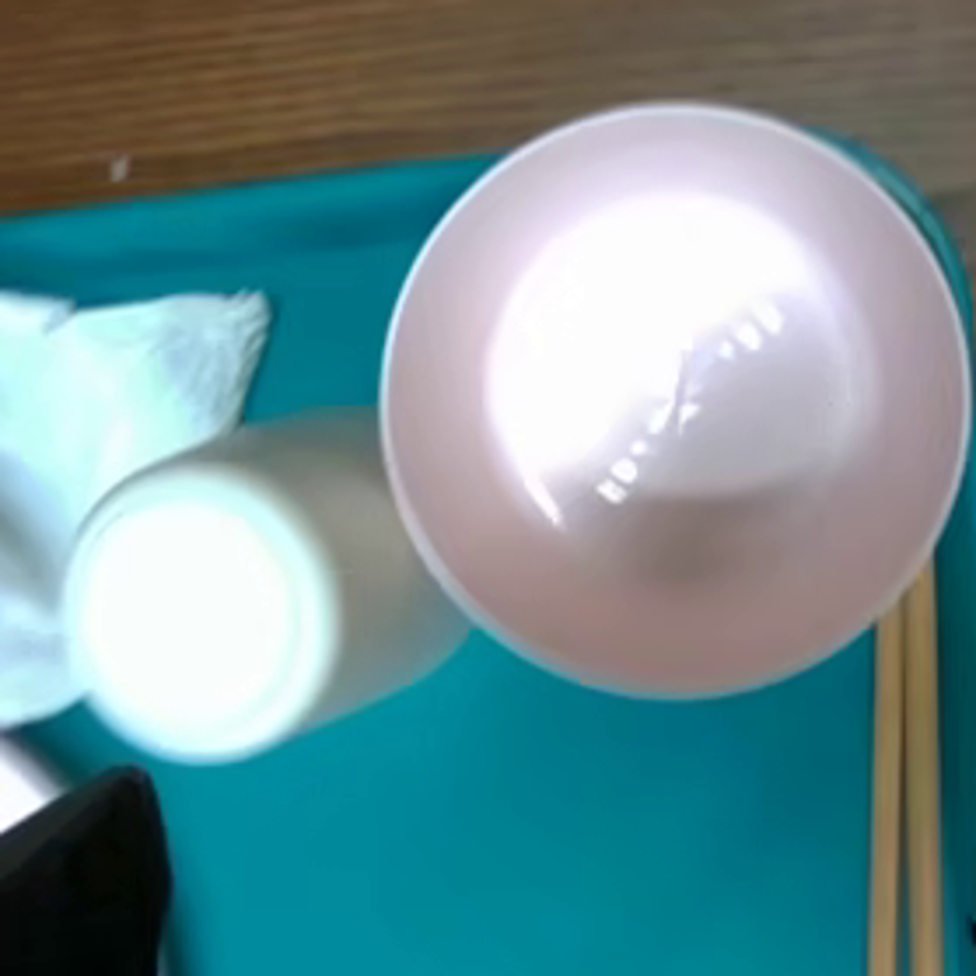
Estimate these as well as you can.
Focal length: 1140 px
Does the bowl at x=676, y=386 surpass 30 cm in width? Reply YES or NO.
NO
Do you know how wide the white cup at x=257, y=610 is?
around 6.6 cm
